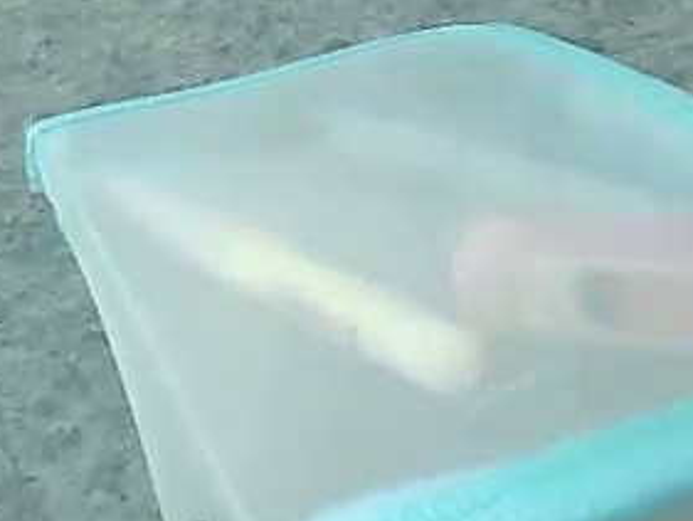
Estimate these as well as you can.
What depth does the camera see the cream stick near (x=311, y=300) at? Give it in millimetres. About 201 mm.
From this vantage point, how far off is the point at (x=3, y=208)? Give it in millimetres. Approximately 256 mm.
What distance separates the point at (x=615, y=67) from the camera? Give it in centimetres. Close to 25.2 cm.
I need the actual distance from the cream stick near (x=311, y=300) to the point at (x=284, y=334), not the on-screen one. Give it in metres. About 0.011 m apart.
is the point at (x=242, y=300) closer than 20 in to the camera yes
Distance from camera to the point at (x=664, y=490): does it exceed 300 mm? no
